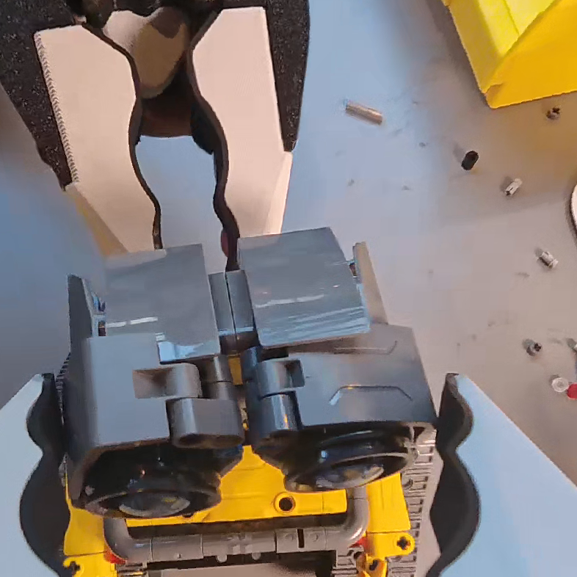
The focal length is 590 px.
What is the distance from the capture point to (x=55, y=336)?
0.318m

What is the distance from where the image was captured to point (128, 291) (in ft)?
0.429

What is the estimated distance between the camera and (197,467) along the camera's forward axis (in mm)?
119

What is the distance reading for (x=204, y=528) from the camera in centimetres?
16.3

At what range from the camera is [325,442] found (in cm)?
12.3

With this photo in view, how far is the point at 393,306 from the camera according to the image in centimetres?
34.3
